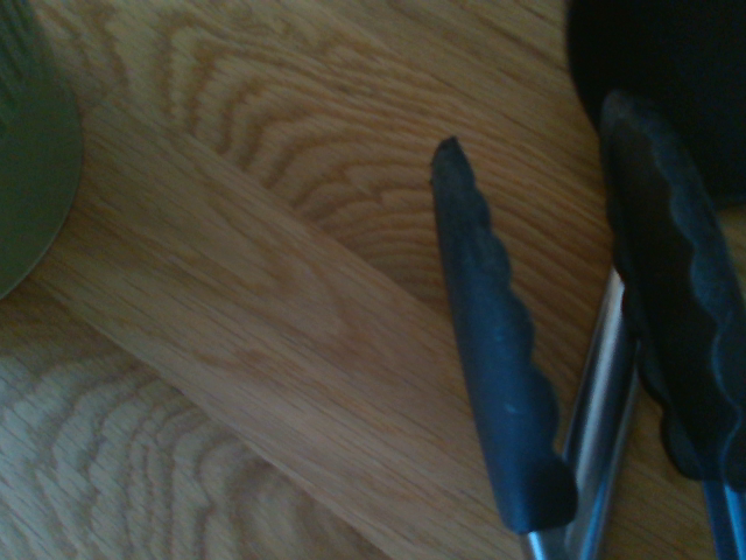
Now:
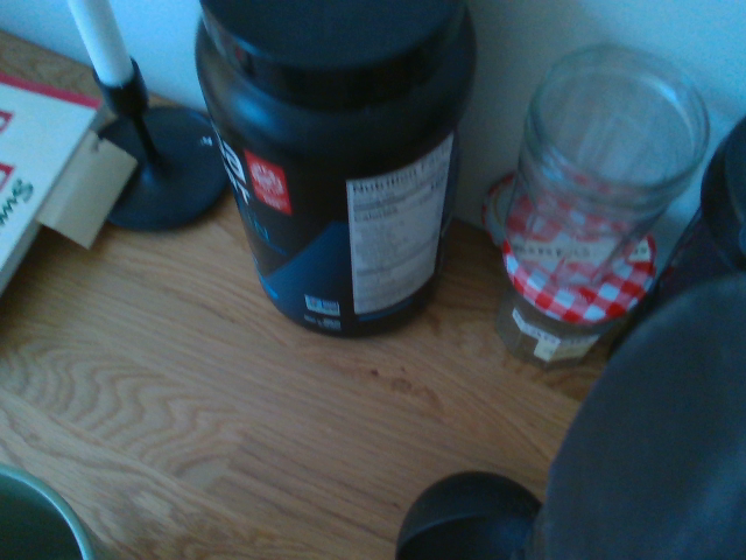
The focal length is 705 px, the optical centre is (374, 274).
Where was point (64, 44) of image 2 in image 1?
out of view
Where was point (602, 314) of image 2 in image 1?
out of view
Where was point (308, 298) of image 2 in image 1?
out of view
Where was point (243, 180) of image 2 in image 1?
out of view
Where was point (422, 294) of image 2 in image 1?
out of view
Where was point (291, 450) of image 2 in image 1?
out of view
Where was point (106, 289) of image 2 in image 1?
out of view
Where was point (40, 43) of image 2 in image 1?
out of view
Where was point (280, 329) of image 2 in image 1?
out of view
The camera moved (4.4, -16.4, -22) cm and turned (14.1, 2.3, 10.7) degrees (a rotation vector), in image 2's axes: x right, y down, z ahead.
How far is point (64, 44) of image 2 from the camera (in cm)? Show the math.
Same point in image 1: out of view, so can't triangulate
Estimated depth ≈ 56.6 cm
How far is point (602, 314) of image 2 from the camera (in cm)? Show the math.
Same point in image 1: out of view, so can't triangulate
Estimated depth ≈ 37.2 cm
